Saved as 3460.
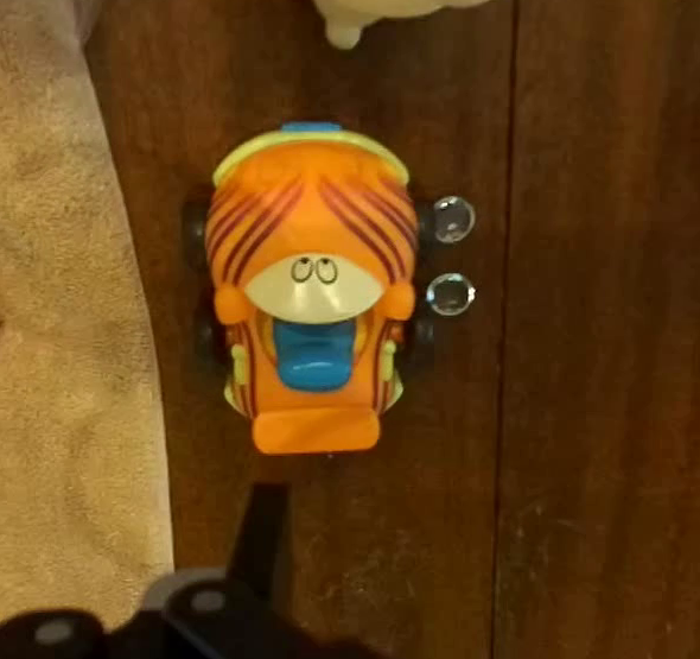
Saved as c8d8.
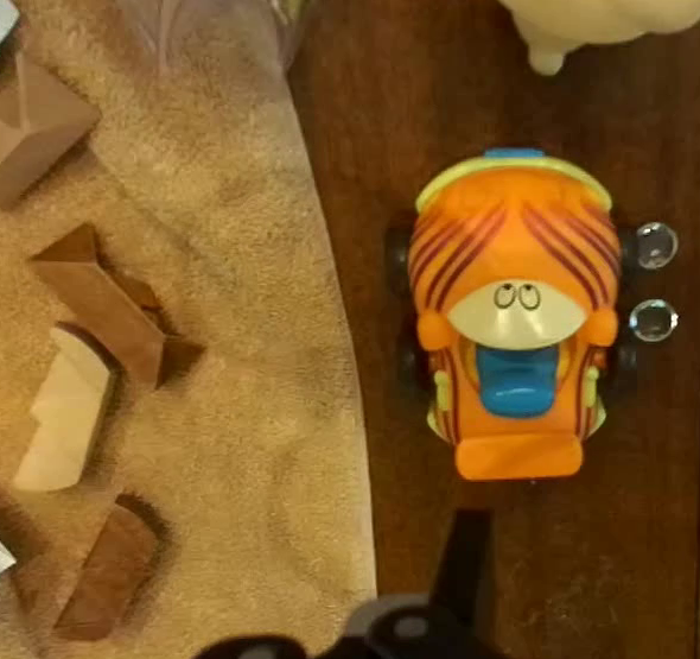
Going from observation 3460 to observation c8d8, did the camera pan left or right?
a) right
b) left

b)

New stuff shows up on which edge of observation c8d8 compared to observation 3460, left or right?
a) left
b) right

a)

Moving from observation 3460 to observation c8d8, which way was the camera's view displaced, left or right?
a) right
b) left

b)

